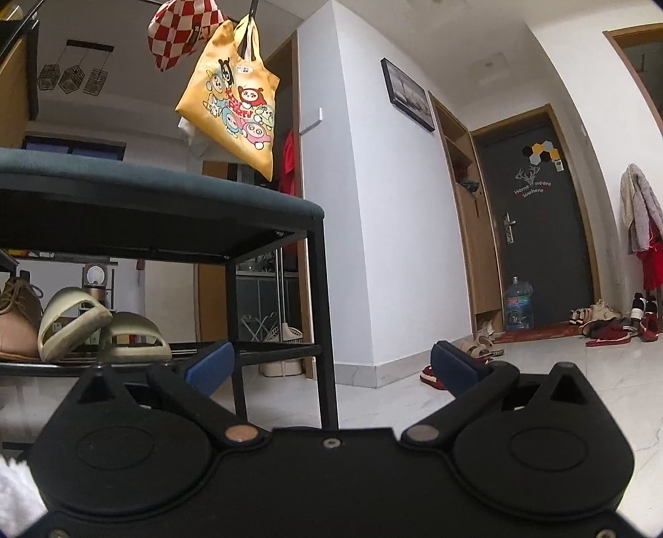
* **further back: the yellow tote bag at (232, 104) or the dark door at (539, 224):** dark door
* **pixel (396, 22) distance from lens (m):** 2.00
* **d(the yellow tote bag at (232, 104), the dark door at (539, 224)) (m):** 2.65
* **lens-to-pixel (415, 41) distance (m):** 2.22
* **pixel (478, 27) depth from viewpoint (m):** 1.96
